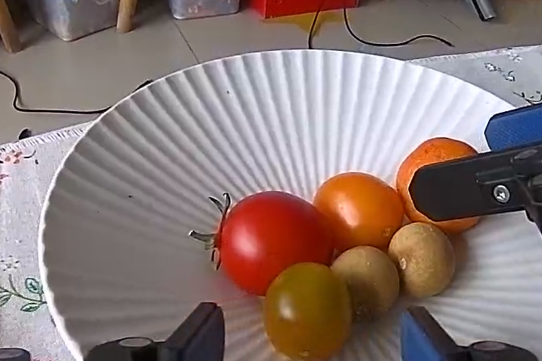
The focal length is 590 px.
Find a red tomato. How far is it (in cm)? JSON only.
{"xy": [276, 240], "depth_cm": 18.8}
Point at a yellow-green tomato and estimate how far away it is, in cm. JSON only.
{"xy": [307, 311], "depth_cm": 16.8}
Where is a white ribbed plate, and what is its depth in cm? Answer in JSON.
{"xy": [142, 197], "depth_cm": 21.0}
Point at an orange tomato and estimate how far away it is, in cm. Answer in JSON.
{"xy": [358, 209], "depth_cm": 20.8}
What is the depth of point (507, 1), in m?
1.352
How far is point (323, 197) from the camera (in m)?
0.214
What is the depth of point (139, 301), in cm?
17.3
